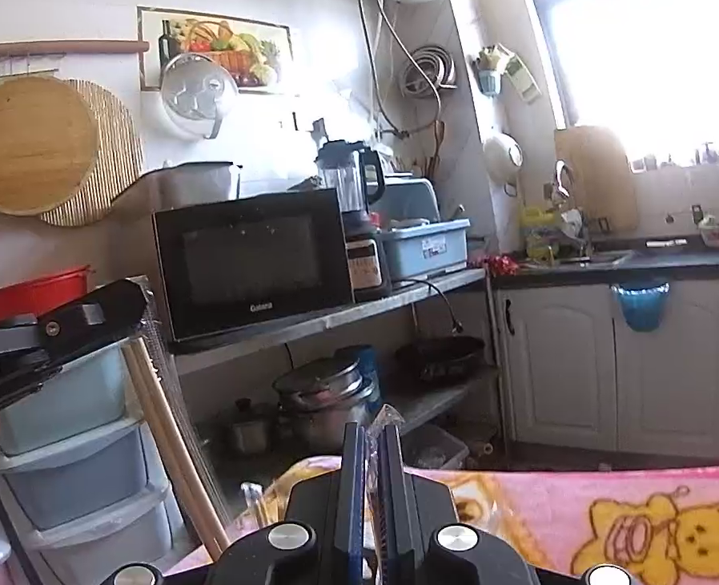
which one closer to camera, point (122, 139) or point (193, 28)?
point (122, 139)
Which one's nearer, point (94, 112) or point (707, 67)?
point (94, 112)
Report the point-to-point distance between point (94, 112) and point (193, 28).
approximately 0.46 m
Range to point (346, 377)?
approximately 1.18 m
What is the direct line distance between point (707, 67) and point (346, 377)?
approximately 1.89 m
